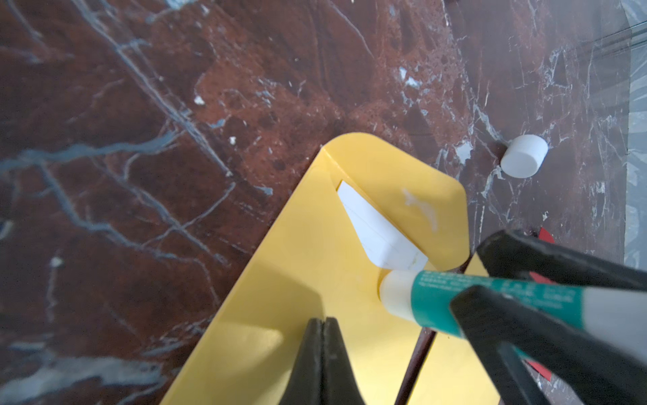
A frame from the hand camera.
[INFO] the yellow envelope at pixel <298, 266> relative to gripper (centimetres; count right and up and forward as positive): [-1.0, 2.3, 1.0]
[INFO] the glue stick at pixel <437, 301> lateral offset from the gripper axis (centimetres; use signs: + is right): 4.5
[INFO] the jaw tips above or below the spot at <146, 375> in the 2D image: above
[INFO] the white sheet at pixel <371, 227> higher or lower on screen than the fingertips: higher
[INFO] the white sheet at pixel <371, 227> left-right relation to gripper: right
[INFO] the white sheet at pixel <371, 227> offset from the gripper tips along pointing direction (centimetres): 3.4
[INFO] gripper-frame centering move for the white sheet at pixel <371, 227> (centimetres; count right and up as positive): [2.5, 2.6]
